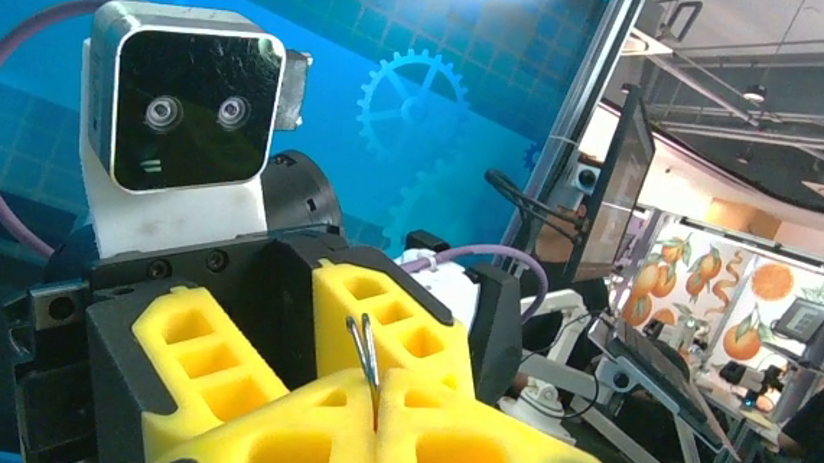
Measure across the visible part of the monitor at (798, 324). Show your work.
Physical span ≈ 28.7 cm
Edges: (788, 338), (814, 303)
Span in pixels = sqrt((814 - 788)^2 + (338 - 303)^2) = 44 px
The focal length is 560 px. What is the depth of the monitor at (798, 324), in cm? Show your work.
Distance = focal length * physical span / span in pixels = 560 * 28.7 / 44 = 365.3 cm
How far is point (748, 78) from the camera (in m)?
4.437
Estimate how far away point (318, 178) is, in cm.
26.7
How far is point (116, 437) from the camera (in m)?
0.108
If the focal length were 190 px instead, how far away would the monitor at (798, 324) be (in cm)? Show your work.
Distance = focal length * physical span / span in pixels = 190 * 28.7 / 44 = 123.9 cm
